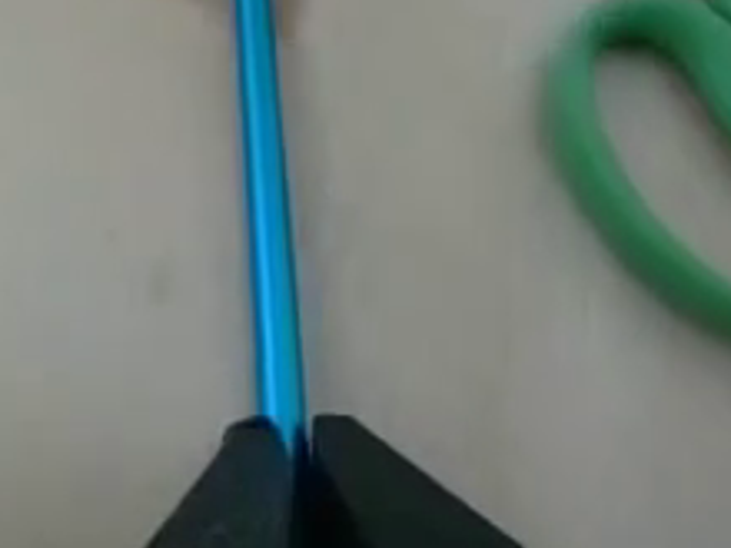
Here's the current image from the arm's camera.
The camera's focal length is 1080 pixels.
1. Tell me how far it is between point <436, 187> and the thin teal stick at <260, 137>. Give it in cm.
2.1
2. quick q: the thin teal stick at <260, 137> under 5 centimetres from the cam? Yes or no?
no
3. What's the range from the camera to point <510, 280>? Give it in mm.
125
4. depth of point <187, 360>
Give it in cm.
11.3
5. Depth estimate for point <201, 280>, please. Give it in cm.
11.6
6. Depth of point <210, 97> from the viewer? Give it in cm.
12.3
